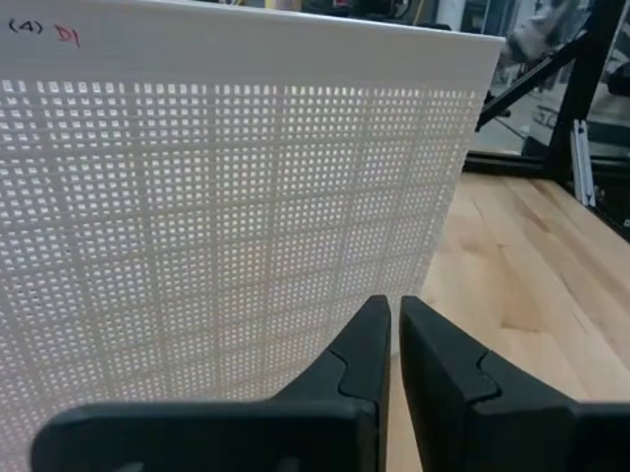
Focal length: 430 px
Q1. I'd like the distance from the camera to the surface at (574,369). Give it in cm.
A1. 30.7 cm

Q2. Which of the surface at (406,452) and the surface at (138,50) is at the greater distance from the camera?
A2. the surface at (406,452)

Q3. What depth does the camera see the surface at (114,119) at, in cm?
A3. 12.9 cm

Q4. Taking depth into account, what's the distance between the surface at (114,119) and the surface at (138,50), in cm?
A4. 2.1 cm

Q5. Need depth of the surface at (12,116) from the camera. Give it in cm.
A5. 11.8 cm

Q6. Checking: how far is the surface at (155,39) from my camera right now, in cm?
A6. 12.3 cm

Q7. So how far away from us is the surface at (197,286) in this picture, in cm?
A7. 16.9 cm

